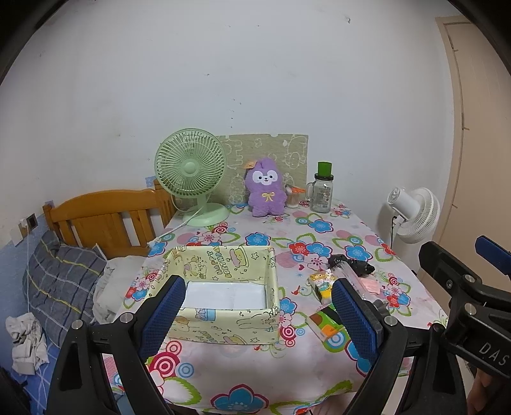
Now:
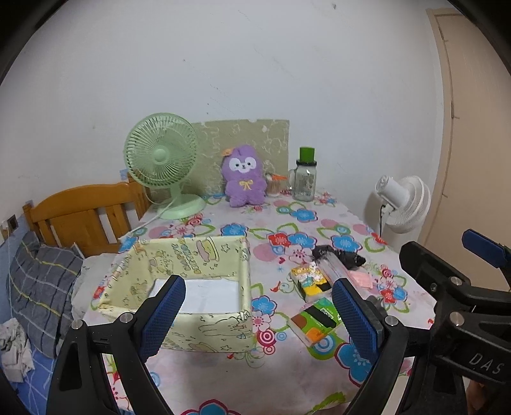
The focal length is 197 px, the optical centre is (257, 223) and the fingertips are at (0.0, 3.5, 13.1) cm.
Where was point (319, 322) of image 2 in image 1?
[332, 320]
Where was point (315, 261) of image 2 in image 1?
[331, 269]
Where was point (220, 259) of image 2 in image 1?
[250, 265]
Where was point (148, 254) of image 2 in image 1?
[183, 259]
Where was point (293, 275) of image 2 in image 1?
[311, 280]
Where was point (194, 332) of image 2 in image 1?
[231, 325]
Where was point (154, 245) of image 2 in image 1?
[190, 251]
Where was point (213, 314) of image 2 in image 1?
[250, 310]
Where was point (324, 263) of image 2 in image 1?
[338, 270]
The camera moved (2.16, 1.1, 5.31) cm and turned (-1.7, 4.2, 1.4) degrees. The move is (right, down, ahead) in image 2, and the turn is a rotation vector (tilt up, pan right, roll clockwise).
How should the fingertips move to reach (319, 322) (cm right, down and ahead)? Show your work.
Match in image 1: (332, 320)
Lens distortion: too large to triangulate
Estimated depth ~ 24.5 cm
Right of the camera ~ 8.8 cm
Down from the camera ~ 14.2 cm
From the fingertips = (right, down, depth) - fingertips = (8.8, 14.2, 24.5) - (0.0, 3.5, 13.1) = (8.8, 10.7, 11.4) cm
If I closed now, would that point be between the fingertips? no
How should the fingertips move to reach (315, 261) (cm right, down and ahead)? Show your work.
Match in image 1: (331, 269)
Lens distortion: small
Corrected for the turn = (331, 269) rotated by (1.7, -4.2, -1.4) degrees = (316, 260)
Shift in x = 316 - 315 = 1 px, too small to triangulate
Estimated depth ~ 34.8 cm
Right of the camera ~ 10.8 cm
Down from the camera ~ 7.2 cm
From the fingertips = (right, down, depth) - fingertips = (10.8, 7.2, 34.8) - (0.0, 3.5, 13.1) = (10.8, 3.7, 21.7) cm
If I closed now, would that point be between the fingertips? no
